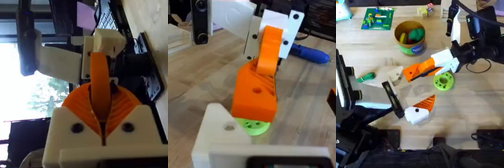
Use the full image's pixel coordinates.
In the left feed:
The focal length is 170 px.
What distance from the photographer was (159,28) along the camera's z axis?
15.69 inches

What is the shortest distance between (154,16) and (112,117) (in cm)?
36.9

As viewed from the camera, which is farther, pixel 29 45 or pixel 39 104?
pixel 39 104

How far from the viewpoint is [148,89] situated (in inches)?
18.09

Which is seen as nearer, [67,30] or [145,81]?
[145,81]

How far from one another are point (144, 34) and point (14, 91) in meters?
2.751

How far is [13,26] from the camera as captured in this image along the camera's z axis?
3492mm

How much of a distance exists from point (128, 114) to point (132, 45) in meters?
0.491

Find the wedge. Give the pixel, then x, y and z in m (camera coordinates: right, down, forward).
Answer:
[109, 41], at (0.037, -0.063, 0.247)

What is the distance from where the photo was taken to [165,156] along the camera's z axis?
0.096 meters

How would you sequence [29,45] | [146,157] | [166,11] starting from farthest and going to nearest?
[166,11], [29,45], [146,157]

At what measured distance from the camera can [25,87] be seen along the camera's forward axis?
294.4 centimetres

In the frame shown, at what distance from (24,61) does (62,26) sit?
7.131 feet

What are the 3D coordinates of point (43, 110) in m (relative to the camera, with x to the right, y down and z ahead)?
(-0.630, 0.415, 2.760)

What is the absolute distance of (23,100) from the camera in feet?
9.246

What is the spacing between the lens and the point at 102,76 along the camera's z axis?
18.1cm

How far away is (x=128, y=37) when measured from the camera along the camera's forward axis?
637 mm

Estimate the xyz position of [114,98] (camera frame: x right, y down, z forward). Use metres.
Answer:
(0.031, 0.015, 0.174)
